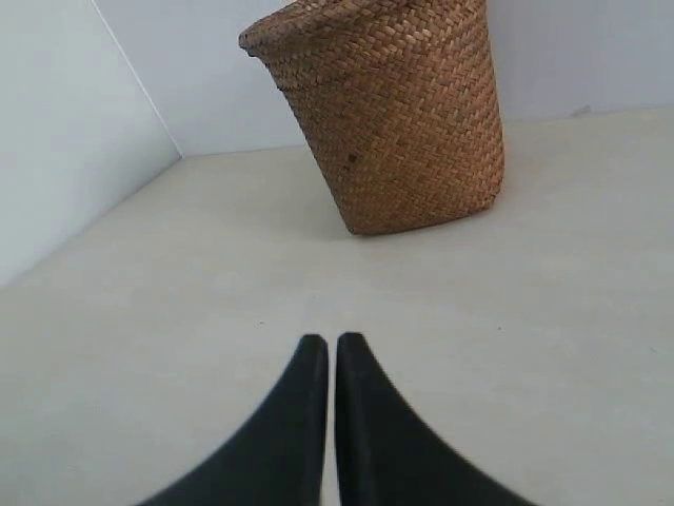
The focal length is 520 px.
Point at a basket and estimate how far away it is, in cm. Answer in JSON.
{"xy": [387, 83], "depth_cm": 45.5}
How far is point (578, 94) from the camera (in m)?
0.612
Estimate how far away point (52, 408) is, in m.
0.540
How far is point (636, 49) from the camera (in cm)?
54.9
